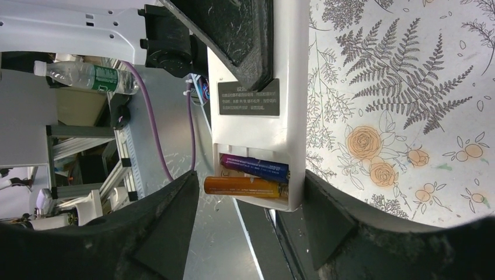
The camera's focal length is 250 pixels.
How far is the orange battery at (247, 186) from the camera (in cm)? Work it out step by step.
Actual span ≈ 4.5 cm
Edges: (204, 184), (286, 189)
Span in the image = sqrt((286 - 204)^2 + (189 - 184)^2) = 82 px
Distance from the camera = focal length * actual span / span in the image = 250 * 4.5 / 82 = 13.7 cm
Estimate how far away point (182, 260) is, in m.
0.117
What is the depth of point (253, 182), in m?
0.134
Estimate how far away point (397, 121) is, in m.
0.272
